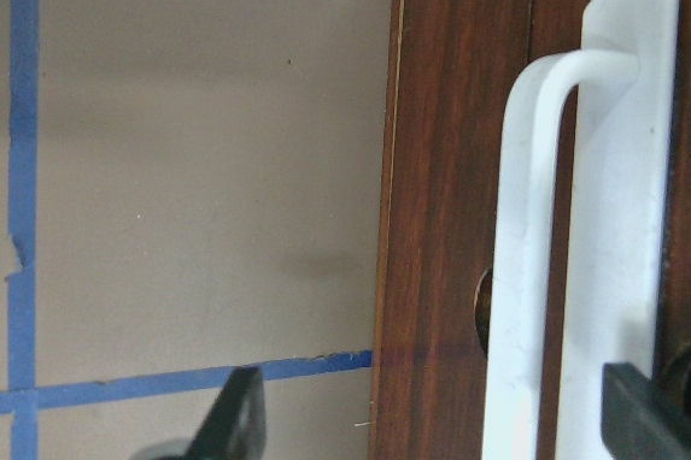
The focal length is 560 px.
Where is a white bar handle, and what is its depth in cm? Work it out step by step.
Position in the image: (622, 65)
Endpoints: (497, 212), (660, 223)
Apparent size = sqrt((660 - 497)^2 + (223 - 212)^2) = 163 px
True size: about 3.9 cm
Distance from the camera = focal length * true size / apparent size = 560 * 3.9 / 163 = 13.4 cm
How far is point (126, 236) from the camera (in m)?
0.24
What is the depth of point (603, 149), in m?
0.14
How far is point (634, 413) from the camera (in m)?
0.13
